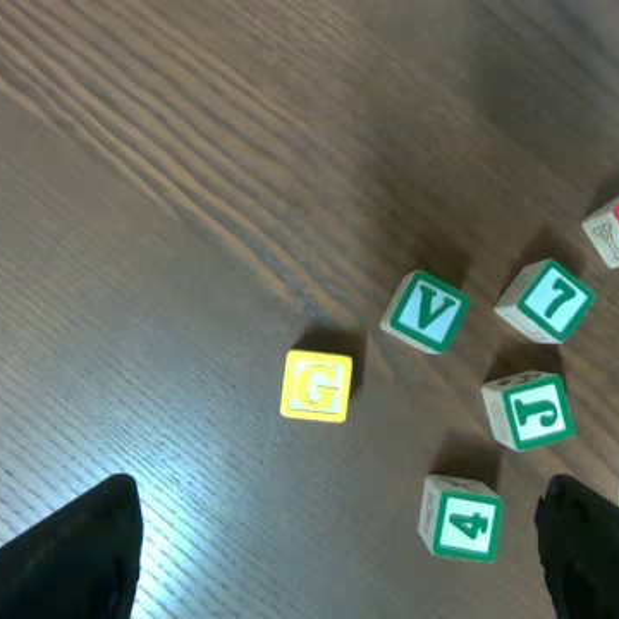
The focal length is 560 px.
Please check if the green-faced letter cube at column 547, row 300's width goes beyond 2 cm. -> Yes.
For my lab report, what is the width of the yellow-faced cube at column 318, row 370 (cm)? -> About 3.0 cm.
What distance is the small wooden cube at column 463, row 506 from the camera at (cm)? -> About 25.5 cm.
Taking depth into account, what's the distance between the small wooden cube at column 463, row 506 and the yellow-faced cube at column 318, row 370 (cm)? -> About 9.1 cm.
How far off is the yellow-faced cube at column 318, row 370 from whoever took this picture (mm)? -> About 254 mm.
